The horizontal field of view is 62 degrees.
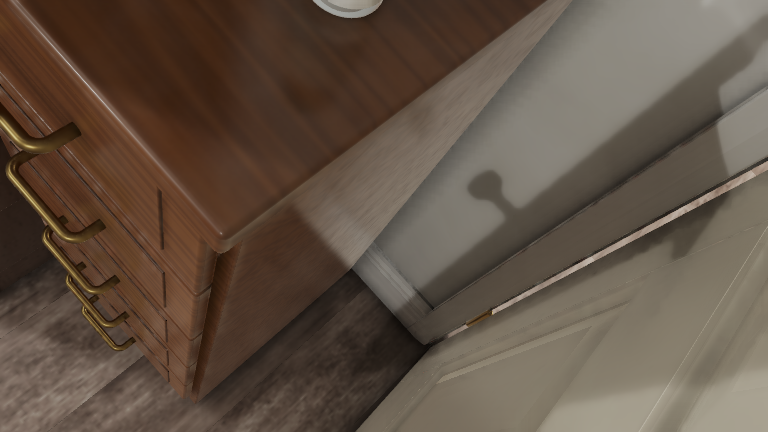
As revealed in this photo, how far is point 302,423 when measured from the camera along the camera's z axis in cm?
121.7

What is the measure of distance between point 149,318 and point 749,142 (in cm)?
63.4

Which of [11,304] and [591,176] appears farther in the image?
[11,304]

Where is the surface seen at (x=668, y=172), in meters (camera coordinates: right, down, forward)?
(0.285, -0.044, 0.646)

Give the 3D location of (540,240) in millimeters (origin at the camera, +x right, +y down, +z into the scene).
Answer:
(208, 33, 857)

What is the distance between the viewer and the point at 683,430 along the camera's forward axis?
1.226 feet

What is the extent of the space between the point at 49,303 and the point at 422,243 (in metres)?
0.682

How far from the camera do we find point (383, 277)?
1.276 m

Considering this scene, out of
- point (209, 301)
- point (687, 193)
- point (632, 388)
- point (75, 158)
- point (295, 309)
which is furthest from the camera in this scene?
point (295, 309)

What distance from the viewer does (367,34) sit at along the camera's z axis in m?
0.361

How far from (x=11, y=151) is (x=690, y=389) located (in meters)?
0.715

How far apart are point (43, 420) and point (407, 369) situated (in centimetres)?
66.5

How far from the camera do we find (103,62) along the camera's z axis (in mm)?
309

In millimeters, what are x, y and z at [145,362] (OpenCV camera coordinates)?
(-435, 267, 1177)

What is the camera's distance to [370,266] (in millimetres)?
1289

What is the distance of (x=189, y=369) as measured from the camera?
2.625 feet

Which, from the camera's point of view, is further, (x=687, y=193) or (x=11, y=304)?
(x=11, y=304)

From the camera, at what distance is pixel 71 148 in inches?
18.19

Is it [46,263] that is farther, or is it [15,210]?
[46,263]

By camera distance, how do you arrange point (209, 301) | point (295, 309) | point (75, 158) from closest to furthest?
point (75, 158) < point (209, 301) < point (295, 309)

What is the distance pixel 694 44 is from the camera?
22.19 inches

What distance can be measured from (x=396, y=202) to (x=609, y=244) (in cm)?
29.2

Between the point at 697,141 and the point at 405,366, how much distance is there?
84.5cm
